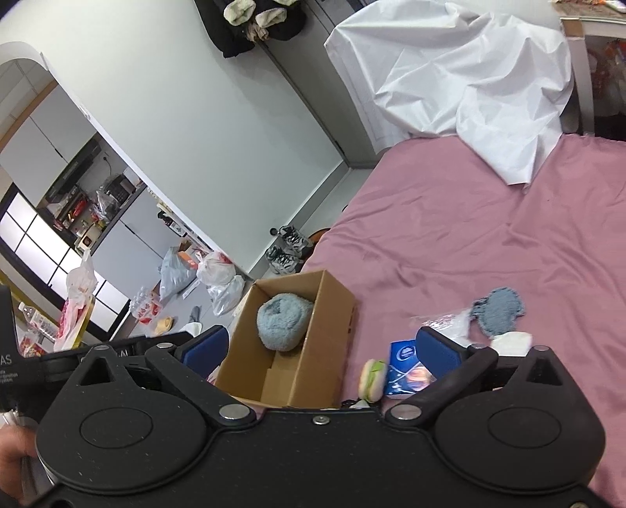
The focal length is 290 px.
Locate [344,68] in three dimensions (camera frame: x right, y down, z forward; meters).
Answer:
(0.066, -0.545, 0.714)

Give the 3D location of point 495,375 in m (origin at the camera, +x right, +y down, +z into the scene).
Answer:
(0.055, 0.037, 0.074)

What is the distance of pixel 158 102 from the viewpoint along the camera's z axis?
1057mm

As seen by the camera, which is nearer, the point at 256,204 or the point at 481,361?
the point at 481,361

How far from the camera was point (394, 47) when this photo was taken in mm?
630

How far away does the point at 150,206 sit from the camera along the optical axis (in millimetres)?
2136

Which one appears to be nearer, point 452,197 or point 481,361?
point 481,361

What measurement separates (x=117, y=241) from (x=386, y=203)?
7.689 feet

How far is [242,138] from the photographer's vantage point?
1.362 m

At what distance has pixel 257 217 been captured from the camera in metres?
1.507

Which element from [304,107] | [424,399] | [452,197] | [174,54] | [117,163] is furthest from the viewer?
[117,163]

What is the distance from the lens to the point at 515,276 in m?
0.311

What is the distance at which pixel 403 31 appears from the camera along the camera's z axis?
0.589 m

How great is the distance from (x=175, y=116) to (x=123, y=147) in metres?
0.285

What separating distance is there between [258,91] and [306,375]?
1474mm

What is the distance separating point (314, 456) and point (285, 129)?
1.635 metres

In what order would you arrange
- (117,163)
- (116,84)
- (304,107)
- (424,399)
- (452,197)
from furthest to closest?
(117,163) → (304,107) → (116,84) → (452,197) → (424,399)

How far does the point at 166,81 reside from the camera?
104.6 centimetres

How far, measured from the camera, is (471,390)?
6.8 centimetres

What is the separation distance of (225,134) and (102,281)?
2.150m

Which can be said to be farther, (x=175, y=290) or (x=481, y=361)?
(x=175, y=290)

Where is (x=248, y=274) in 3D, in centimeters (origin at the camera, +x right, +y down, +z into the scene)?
(-38.6, 9.2, 152.0)

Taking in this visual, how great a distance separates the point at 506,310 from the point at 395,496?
31.3cm
